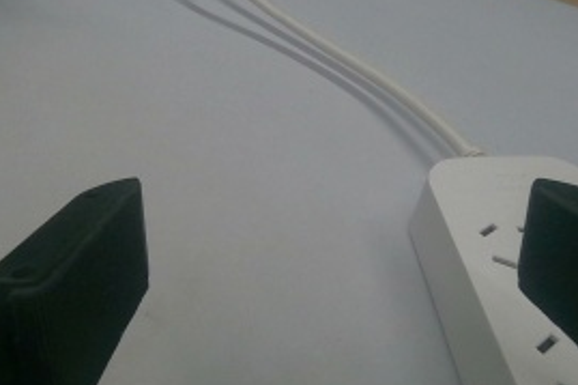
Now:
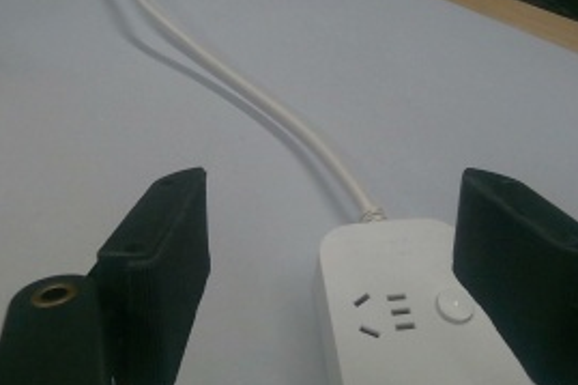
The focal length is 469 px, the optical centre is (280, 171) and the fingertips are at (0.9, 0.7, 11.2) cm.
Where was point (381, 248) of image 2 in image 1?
[499, 180]
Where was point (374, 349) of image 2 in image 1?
[515, 280]
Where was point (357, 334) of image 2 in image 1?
[491, 264]
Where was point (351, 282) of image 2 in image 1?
[472, 213]
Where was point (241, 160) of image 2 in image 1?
[312, 111]
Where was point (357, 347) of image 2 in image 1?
[494, 278]
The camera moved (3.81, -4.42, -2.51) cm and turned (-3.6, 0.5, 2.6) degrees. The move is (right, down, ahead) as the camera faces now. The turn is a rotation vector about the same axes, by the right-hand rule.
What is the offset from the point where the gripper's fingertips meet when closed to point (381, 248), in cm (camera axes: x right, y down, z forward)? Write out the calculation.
Match in image 1: (499, 180)
Lens distortion: small
Corrected for the turn = (499, 180) rotated by (3.6, -0.5, -2.6) degrees = (494, 141)
Shift in x = 494 - 381 = 113 px
Pixels from centre = 494 - 280 = 214 px
Depth = (focal length * move right - pixels from centre * move ahead) / shift = (469 * 3.81 - 214 * (-2.51)) / 113 = (1786.89 - (-537.14)) / 113 = 2324.03 / 113 = 20.6 cm
Right of the camera = (x - centre x) * depth / focal length = (381 - 280) * 20.6 / 469 = 4.4 cm
Down from the camera = (y - centre y) * depth / focal length = (248 - 171) * 20.6 / 469 = 3.4 cm
Offset = (right, down, depth) - fingertips = (4.4, 3.4, 20.6) - (0.9, 0.7, 11.2) = (3.5, 2.7, 9.4) cm
Is that point where the fingertips would close? no
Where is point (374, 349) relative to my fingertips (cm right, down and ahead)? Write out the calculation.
Match in image 1: (515, 280)
Lens distortion: small
Corrected for the turn = (515, 280) rotated by (3.6, -0.5, -2.6) degrees = (511, 239)
Shift in x = 511 - 374 = 137 px
Pixels from centre = 511 - 280 = 231 px
Depth = (focal length * move right - pixels from centre * move ahead) / shift = (469 * 3.81 - 231 * (-2.51)) / 137 = (1786.89 - (-579.81)) / 137 = 2366.7 / 137 = 17.3 cm
Right of the camera = (x - centre x) * depth / focal length = (374 - 280) * 17.3 / 469 = 3.5 cm
Down from the camera = (y - centre y) * depth / focal length = (349 - 171) * 17.3 / 469 = 6.6 cm
Offset = (right, down, depth) - fingertips = (3.5, 6.6, 17.3) - (0.9, 0.7, 11.2) = (2.6, 5.9, 6.1) cm
Is that point where the fingertips would close? no
